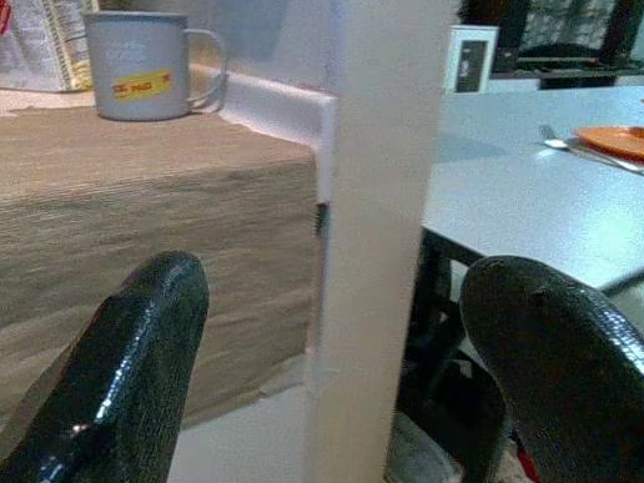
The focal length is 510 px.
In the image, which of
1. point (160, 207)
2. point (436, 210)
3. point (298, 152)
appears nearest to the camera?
point (160, 207)

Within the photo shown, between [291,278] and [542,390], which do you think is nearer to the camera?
[542,390]

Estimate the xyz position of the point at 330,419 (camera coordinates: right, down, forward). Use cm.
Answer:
(0.7, 16.1, 45.9)

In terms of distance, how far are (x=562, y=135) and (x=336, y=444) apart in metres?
0.63

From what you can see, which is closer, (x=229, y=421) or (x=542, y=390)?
(x=542, y=390)

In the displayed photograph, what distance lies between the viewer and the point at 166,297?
8.0 centimetres

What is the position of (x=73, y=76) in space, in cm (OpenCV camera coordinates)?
(-26.7, -17.7, 52.1)

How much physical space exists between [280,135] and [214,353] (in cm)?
16.1

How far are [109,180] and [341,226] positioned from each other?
170mm

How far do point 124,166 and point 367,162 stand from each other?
0.17m

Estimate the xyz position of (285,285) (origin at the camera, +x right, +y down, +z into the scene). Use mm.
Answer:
(-26, 31, 356)

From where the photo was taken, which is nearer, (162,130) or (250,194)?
(250,194)

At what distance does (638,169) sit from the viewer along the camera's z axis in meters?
0.68

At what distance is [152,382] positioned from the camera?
2.72 inches

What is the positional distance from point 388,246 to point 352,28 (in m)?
0.17

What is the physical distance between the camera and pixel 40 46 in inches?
19.66

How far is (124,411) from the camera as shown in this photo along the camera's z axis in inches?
2.35

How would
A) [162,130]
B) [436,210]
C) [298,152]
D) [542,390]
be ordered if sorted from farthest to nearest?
[436,210]
[162,130]
[298,152]
[542,390]

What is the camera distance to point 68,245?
0.26 m

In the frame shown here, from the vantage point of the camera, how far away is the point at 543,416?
8.0 cm

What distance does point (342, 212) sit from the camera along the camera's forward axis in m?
0.37

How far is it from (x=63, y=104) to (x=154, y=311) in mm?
479

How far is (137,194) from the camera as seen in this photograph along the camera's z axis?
26.8 centimetres
